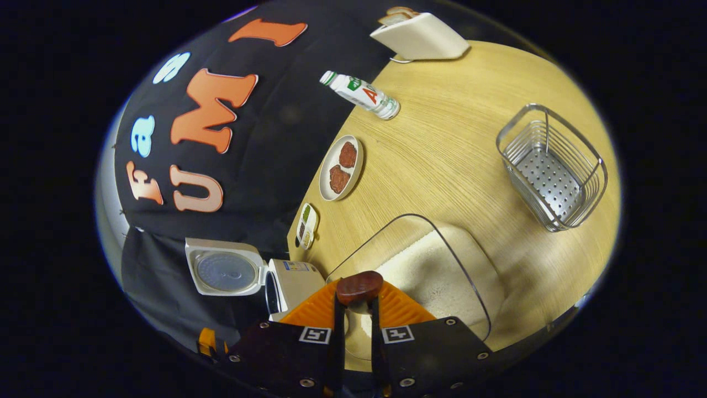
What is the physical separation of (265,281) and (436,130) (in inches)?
22.79

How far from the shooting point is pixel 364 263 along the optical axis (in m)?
0.340

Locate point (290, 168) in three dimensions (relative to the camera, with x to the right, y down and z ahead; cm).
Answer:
(-28.9, -17.7, 74.9)

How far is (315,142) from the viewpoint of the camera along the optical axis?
2.279 ft

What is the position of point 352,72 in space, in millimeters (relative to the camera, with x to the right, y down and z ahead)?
(-10, -557, 492)

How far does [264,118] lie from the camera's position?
20.55 inches

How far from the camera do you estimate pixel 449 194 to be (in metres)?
0.228

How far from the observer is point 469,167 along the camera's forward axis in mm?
206

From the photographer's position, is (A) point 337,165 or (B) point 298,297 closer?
(B) point 298,297

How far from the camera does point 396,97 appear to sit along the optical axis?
366 mm

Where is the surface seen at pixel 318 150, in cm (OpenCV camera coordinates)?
(-15.6, -26.3, 72.9)

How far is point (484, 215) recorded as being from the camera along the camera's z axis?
0.179m

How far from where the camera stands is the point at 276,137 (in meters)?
0.606

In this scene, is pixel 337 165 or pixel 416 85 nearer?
pixel 416 85

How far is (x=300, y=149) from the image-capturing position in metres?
0.691

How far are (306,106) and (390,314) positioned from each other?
0.707 m

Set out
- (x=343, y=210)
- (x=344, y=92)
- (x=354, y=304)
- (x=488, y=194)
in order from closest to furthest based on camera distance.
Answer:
(x=354, y=304), (x=488, y=194), (x=344, y=92), (x=343, y=210)

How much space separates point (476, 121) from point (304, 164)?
27.65 inches

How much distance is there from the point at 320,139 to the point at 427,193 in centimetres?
57.8

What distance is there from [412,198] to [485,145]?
0.155m

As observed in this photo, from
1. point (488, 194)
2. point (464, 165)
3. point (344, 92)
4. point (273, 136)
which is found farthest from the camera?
point (273, 136)

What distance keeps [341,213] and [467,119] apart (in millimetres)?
386

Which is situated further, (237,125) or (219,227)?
(219,227)
